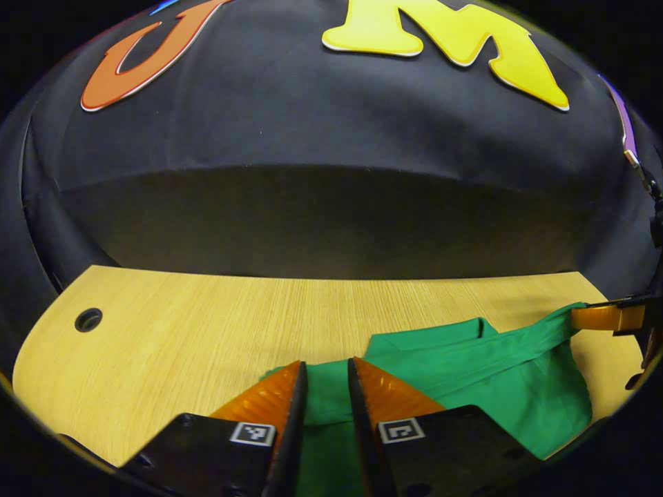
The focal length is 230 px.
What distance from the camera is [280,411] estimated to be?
2.76 inches

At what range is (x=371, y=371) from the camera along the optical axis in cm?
10.9

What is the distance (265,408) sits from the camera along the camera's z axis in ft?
0.233

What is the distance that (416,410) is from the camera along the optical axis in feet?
0.220

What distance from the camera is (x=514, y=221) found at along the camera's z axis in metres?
0.247

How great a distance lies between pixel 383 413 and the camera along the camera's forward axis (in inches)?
2.68

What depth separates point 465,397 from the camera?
13.7 cm

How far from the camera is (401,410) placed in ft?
0.224

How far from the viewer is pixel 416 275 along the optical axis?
318 millimetres
